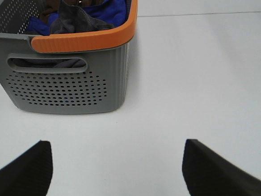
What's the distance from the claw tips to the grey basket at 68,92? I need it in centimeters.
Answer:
27.9 cm
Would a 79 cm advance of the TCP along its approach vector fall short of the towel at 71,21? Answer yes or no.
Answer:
No
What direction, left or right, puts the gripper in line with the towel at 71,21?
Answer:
Left
